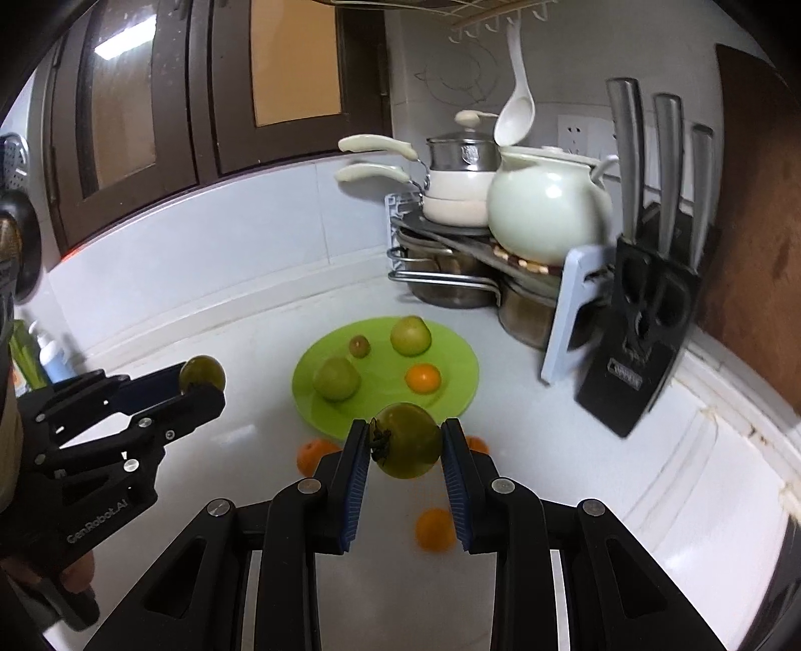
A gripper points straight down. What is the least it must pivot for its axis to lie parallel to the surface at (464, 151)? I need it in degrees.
approx. 8°

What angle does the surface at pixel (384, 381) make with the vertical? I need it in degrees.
approx. 89°

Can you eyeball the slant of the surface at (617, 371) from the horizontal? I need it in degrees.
approx. 81°

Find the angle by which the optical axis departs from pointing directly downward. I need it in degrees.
approx. 57°

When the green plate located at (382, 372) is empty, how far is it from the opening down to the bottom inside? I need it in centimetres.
approx. 1.5 cm

